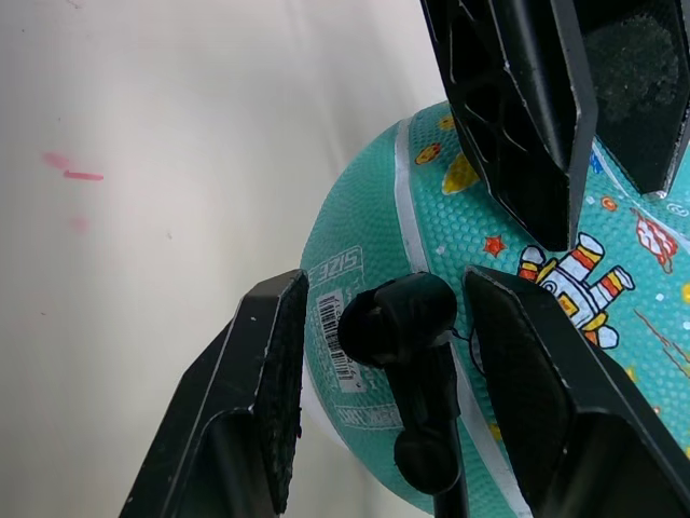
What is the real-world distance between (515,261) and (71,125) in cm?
21.1

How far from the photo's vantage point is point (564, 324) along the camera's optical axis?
69 mm

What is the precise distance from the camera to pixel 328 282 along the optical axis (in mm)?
121

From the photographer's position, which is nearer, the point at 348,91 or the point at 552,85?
the point at 552,85

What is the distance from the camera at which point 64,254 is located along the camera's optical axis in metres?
0.177

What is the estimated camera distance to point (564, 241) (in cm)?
8.8

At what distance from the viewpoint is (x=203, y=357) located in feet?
0.215

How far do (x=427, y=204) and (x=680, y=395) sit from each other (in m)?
0.068

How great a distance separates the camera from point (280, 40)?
1.055 feet

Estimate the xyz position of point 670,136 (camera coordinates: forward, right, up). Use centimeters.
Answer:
(10.4, 8.2, 3.0)

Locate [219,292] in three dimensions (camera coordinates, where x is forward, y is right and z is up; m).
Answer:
(0.212, -0.064, -0.019)

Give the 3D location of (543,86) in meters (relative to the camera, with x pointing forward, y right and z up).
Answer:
(0.074, 0.036, 0.030)

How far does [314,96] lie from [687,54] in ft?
0.840

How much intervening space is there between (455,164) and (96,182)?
0.171 meters

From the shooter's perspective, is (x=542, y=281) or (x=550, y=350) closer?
(x=550, y=350)

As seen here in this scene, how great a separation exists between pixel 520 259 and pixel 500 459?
0.151ft

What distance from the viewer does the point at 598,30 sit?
0.333 ft

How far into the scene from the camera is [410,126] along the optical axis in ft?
0.419

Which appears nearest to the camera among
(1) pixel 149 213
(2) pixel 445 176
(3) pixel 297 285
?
(3) pixel 297 285

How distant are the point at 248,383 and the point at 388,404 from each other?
0.056 m

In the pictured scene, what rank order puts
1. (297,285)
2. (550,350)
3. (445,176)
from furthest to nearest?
(445,176) → (297,285) → (550,350)

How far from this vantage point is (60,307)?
0.169 meters

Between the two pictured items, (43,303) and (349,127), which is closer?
(43,303)
